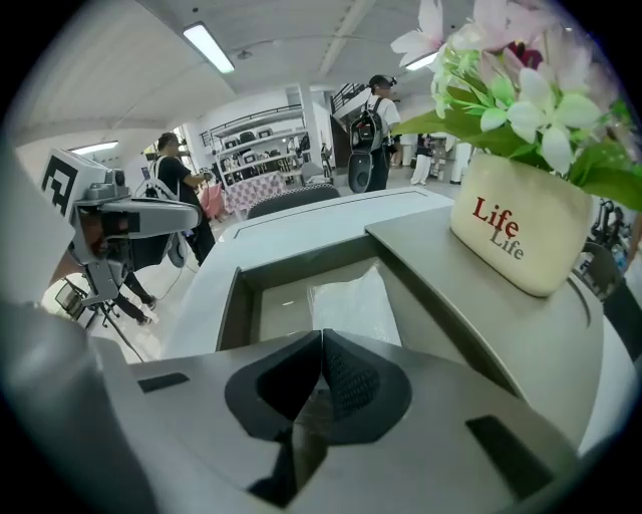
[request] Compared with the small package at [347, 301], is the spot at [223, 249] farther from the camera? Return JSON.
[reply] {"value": true}
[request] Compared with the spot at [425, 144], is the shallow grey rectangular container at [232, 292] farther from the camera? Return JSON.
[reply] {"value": false}
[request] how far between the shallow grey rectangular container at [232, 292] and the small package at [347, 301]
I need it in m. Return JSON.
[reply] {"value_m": 0.104}
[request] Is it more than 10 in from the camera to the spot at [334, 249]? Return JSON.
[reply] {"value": false}
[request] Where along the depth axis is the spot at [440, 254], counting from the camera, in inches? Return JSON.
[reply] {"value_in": 4.2}
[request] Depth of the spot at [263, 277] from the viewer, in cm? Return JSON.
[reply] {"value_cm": 15.7}
